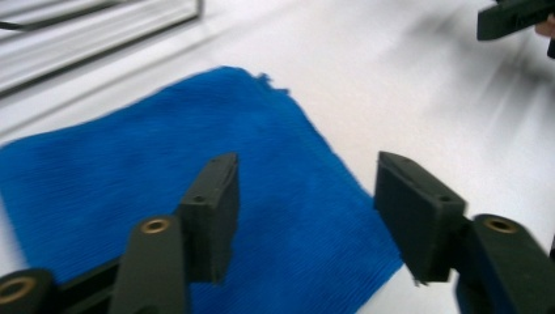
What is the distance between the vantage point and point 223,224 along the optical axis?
7.5 centimetres

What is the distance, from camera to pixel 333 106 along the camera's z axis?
8.59 inches

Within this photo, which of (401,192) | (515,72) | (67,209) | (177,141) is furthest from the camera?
(515,72)

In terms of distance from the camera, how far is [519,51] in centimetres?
31.5

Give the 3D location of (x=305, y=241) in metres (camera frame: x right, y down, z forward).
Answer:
(0.015, 0.045, 0.151)

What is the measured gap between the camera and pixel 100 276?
0.060 metres

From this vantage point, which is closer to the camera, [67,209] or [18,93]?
[67,209]

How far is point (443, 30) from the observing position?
30.8 cm

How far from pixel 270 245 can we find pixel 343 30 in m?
0.219

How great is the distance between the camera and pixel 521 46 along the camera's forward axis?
32.3 centimetres

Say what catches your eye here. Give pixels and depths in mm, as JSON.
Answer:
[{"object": "fabric", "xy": [155, 157], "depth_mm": 158}]

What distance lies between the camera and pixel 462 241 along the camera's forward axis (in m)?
0.068

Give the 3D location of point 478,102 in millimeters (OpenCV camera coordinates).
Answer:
(182, -49, 256)

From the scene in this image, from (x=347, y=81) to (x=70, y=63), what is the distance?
204 millimetres

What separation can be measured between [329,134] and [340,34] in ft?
0.395

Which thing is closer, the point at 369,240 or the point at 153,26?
the point at 369,240

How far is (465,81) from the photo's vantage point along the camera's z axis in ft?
0.879
